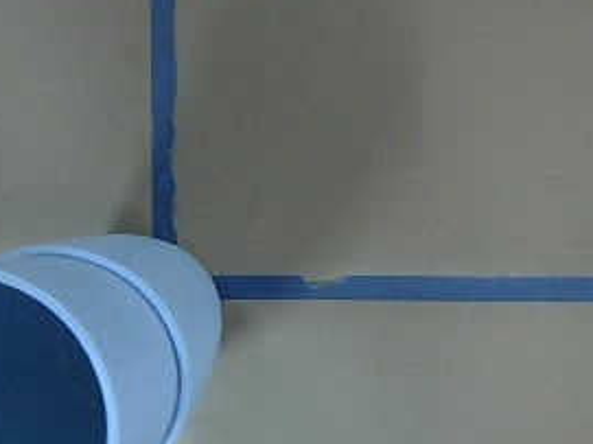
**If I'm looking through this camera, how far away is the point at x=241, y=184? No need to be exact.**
around 39 cm

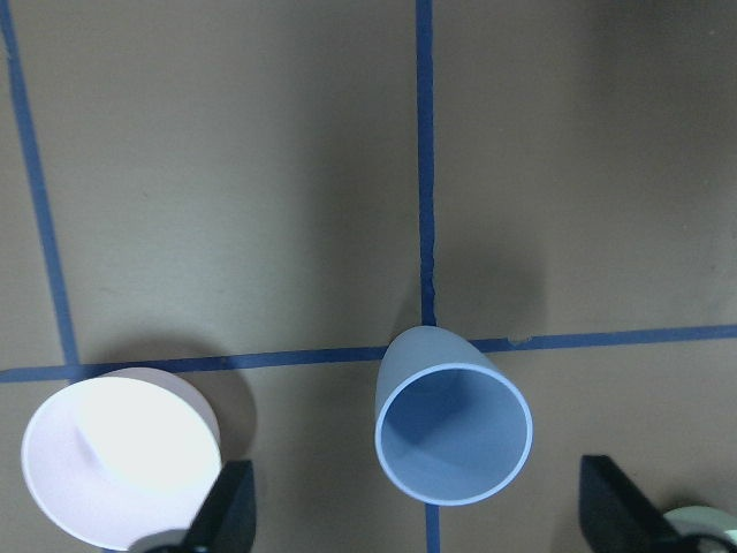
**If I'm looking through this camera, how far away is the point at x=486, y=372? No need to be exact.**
around 27 cm

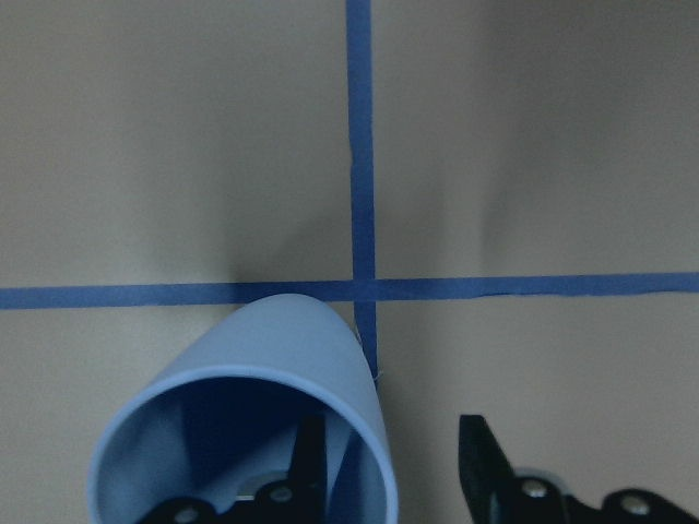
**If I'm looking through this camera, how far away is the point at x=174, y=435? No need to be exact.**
around 18 cm

